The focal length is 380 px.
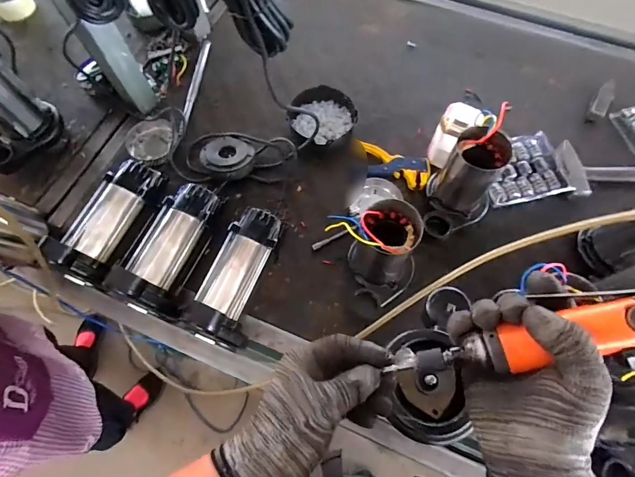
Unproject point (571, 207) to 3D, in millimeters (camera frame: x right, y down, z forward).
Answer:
(489, -60, 725)

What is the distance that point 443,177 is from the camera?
2.267ft

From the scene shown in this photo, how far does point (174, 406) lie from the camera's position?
1.386 metres

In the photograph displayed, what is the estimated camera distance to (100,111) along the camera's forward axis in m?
0.883

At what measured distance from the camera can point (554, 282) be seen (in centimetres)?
29.9

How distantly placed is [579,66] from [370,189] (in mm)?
607

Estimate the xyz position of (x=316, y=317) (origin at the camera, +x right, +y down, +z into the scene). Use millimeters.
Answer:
(-2, 141, 667)

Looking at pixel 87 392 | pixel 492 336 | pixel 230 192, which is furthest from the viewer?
pixel 87 392

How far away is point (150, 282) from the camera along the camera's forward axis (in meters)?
0.622

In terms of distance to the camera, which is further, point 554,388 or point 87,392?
point 87,392

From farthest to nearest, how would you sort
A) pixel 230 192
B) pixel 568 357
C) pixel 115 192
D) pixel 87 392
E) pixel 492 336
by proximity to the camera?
1. pixel 87 392
2. pixel 230 192
3. pixel 115 192
4. pixel 492 336
5. pixel 568 357

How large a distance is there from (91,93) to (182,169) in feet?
1.069

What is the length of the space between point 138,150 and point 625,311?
2.789 ft

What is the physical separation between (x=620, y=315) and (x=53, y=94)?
3.728 feet

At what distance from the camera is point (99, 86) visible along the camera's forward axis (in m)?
0.867

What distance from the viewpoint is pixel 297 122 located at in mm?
830

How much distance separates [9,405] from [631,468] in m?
0.975

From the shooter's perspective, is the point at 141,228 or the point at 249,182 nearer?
the point at 141,228

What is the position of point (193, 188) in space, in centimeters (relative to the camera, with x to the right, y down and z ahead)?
(-22.6, -9.0, 68.4)

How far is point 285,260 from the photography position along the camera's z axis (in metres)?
0.723

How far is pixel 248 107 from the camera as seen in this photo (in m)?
0.895

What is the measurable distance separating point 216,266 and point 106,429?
0.752 m

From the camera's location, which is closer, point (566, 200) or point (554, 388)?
point (554, 388)
